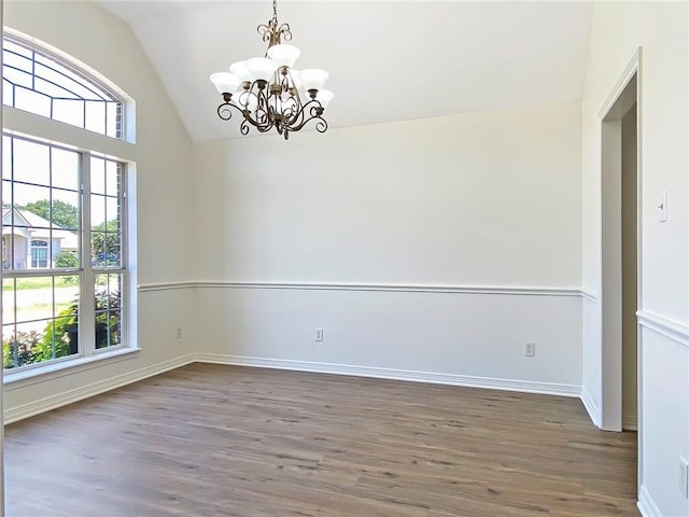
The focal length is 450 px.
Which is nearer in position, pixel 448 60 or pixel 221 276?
pixel 448 60

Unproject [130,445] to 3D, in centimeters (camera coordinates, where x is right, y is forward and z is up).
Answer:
(-136, 285, -119)

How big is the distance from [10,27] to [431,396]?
4271mm

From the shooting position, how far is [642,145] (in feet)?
6.86

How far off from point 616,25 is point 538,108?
1293mm

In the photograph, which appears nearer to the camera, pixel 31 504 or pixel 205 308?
pixel 31 504

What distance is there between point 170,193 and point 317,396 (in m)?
2.69

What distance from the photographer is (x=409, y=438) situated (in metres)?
2.93

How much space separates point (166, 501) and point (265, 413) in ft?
4.03

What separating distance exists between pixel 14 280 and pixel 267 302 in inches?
87.1

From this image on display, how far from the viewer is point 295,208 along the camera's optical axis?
4.69 metres

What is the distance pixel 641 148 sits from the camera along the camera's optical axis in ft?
6.90

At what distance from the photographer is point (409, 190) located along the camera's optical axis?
14.0 feet

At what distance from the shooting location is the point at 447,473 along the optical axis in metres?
2.47

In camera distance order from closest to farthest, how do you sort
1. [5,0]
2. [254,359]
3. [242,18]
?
[5,0]
[242,18]
[254,359]

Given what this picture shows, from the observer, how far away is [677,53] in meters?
1.71

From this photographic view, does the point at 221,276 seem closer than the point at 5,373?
No

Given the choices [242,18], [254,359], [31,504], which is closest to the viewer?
[31,504]

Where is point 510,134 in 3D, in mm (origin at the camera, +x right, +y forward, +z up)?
(1471, 3969, 1100)

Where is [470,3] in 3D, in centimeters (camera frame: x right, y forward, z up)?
(96, 341, 193)

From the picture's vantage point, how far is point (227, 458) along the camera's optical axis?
267cm

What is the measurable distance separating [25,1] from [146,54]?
118cm

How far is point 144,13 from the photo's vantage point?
13.2 feet
